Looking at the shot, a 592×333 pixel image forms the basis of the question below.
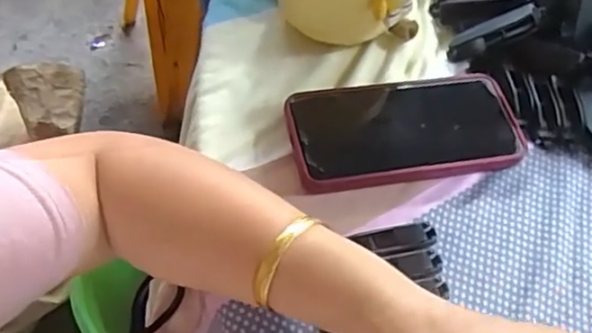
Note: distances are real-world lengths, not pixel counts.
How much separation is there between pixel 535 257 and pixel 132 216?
256 millimetres

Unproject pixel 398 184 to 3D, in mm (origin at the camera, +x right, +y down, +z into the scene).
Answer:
(68, 12, 408)

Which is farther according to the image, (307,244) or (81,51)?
(81,51)

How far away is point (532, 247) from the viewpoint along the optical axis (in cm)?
40.2

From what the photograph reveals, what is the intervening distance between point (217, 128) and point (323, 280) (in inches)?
7.00

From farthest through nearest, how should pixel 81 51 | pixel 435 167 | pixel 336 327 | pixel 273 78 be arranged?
pixel 81 51 → pixel 273 78 → pixel 435 167 → pixel 336 327

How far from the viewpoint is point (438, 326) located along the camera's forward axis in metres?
0.254

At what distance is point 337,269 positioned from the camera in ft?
0.931

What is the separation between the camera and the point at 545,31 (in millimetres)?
478

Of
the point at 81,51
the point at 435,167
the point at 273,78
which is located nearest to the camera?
the point at 435,167

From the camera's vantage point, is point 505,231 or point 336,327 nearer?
point 336,327

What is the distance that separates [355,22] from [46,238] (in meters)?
0.270

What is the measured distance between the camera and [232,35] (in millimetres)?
485

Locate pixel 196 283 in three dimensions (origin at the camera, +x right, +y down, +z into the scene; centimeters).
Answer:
(-5.7, 6.7, 34.6)

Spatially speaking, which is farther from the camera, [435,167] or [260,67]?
[260,67]

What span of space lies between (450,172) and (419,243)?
0.063 metres

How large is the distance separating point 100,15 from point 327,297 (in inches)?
62.82

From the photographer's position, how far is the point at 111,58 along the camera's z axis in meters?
1.630

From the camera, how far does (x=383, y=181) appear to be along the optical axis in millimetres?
405

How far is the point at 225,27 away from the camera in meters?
0.493

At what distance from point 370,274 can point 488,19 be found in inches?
10.96

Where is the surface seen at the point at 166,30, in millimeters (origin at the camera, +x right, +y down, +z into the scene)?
(-271, -286, 1276)

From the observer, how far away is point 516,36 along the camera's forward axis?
469 millimetres
